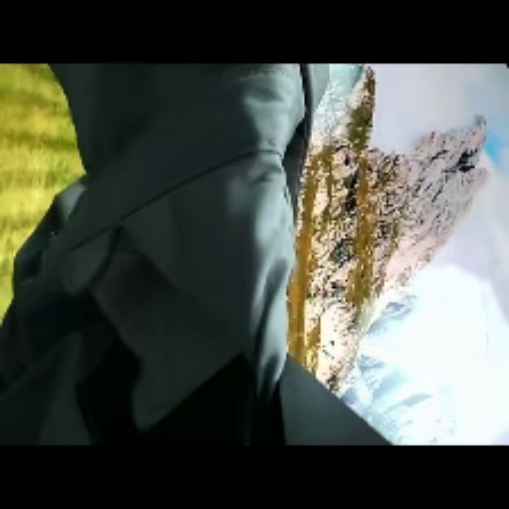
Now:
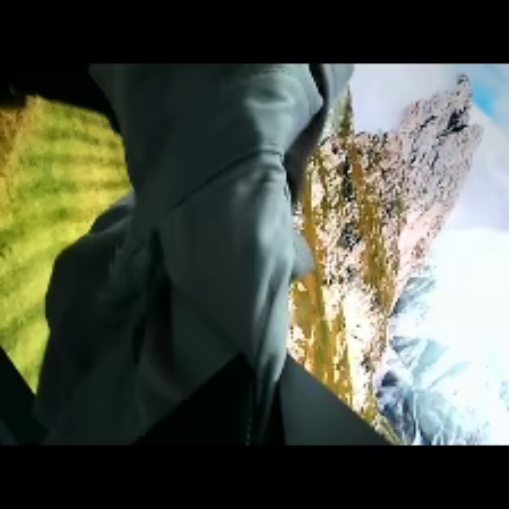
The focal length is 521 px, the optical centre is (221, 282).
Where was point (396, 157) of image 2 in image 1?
[402, 182]
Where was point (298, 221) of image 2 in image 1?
[296, 227]
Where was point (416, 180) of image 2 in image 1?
[417, 209]
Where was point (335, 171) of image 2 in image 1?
[342, 182]
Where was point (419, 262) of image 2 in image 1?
[401, 289]
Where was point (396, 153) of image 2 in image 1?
[403, 178]
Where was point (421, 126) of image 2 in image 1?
[432, 157]
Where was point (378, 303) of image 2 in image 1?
[355, 323]
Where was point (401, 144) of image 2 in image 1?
[409, 170]
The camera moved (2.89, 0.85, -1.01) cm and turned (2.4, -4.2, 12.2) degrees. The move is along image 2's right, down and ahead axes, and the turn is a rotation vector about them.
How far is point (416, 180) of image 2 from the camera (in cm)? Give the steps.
In image 1: (417, 209)
Lens distortion: small
Without the rotation = (417, 209) rotated by (-2.4, 4.2, -12.2) degrees = (442, 184)
Disparity in x = 442 - 416 = 26 px
Pixels from centre = 442 - 221 = 221 px
Depth = (focal length * move right - pixels from centre * move ahead) / disparity = (521 * 2.89 - 221 * (-1.01)) / 26 = (1505.69 - (-223.21)) / 26 = 1728.9 / 26 = 66.5 cm
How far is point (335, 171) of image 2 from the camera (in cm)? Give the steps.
In image 1: (342, 182)
Lens distortion: small
Without the rotation = (342, 182) rotated by (-2.4, 4.2, -12.2) degrees = (360, 175)
Disparity in x = 360 - 335 = 25 px
Pixels from centre = 360 - 221 = 139 px
Depth = (focal length * move right - pixels from centre * move ahead) / disparity = (521 * 2.89 - 139 * (-1.01)) / 25 = (1505.69 - (-140.39)) / 25 = 1646.08 / 25 = 65.8 cm
